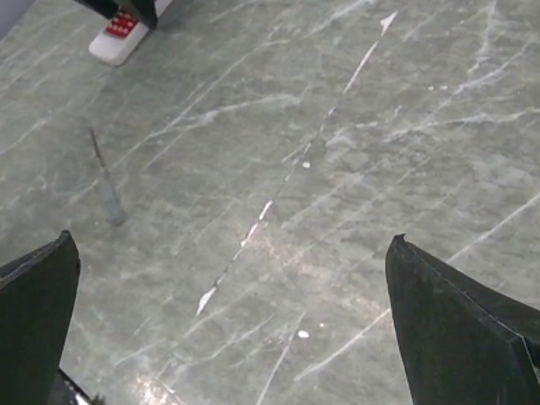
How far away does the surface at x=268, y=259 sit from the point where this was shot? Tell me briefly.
Depth: 43.6cm.
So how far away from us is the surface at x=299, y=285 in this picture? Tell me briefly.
41.7cm from the camera.
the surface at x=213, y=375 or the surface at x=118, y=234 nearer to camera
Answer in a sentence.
The surface at x=213, y=375 is the nearer one.
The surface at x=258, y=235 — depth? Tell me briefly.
Estimated at 44.9cm.
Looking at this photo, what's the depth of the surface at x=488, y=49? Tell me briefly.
Estimated at 45.4cm.
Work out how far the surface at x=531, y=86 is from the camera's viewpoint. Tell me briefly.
Estimated at 42.6cm.
